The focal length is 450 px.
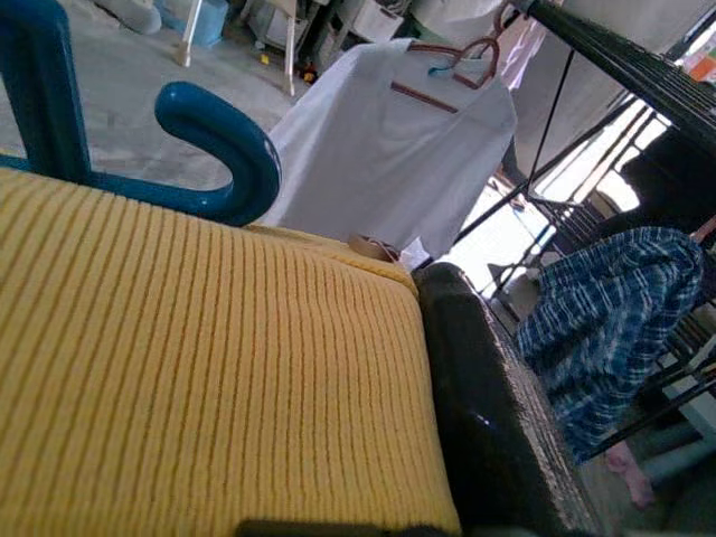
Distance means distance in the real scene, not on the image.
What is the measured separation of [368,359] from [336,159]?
0.581 metres

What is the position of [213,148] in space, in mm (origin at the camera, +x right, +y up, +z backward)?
(-22, 18, -71)

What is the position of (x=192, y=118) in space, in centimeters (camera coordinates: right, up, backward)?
(-2.6, 2.3, -7.1)

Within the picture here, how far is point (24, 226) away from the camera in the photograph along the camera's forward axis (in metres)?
0.057

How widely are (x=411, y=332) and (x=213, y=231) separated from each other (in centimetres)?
3.1

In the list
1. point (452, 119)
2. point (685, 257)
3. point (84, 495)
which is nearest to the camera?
point (84, 495)

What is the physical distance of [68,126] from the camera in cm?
6.8

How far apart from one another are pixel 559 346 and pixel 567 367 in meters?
0.026

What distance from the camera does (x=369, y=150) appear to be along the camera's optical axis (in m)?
0.638

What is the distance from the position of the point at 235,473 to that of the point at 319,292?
0.026 m

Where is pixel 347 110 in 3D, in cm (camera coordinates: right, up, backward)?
(-1.2, 19.8, -57.7)

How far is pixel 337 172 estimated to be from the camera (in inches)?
25.10

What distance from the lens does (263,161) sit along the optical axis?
0.236 feet

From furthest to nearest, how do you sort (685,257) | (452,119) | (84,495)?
(452,119)
(685,257)
(84,495)

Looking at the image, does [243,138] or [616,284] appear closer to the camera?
[243,138]

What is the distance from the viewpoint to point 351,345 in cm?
6.1

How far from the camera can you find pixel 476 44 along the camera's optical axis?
1.873 feet

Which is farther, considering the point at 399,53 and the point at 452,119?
the point at 452,119

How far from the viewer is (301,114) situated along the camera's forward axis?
571 millimetres

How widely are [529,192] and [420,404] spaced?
1.130 meters

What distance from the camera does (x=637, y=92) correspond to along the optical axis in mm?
508

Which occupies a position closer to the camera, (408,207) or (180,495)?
(180,495)

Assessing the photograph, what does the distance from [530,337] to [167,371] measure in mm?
521
